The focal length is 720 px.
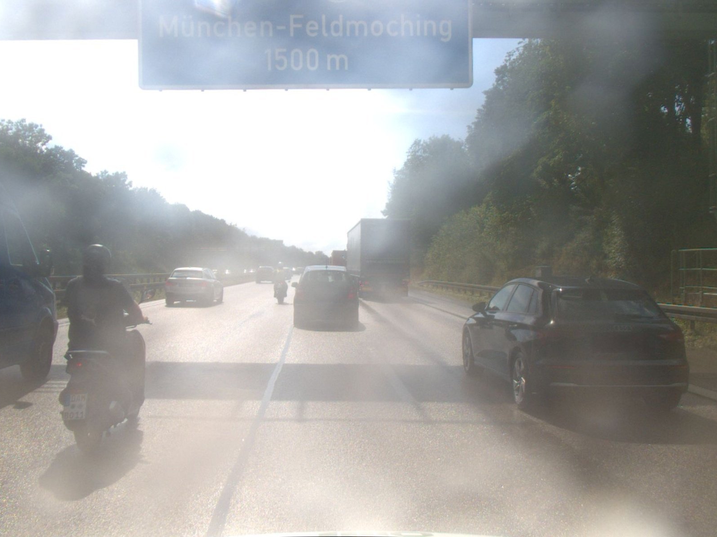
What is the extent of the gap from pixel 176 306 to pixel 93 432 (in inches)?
923

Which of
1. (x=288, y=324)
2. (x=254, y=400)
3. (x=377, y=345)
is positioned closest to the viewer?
(x=254, y=400)

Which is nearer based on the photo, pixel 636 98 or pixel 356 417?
pixel 356 417

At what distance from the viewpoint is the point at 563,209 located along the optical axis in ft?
145

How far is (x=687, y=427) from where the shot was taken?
23.5 ft

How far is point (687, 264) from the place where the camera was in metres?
25.1

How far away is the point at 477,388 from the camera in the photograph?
10.1 m

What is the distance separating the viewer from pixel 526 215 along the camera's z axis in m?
50.1

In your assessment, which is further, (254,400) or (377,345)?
(377,345)

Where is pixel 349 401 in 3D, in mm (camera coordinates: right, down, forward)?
(-109, 1481, 8439)

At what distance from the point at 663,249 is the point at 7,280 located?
78.6 ft

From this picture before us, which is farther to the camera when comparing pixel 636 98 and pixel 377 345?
pixel 636 98

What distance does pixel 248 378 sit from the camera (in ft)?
33.3

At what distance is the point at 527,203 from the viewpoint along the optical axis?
162 feet

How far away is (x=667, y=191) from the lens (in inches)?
1089

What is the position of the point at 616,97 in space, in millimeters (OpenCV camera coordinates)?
(9012, -5708, 25498)

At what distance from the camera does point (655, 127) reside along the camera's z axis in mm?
28670

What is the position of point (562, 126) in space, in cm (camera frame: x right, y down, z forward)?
(798, -530, 2852)

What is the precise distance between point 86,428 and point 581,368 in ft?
15.5

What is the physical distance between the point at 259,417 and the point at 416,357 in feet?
17.7

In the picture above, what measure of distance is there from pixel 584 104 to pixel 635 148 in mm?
2520

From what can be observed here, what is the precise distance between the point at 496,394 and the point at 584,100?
2068cm

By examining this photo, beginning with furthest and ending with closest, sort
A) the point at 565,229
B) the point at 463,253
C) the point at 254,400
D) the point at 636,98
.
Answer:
the point at 463,253 → the point at 565,229 → the point at 636,98 → the point at 254,400
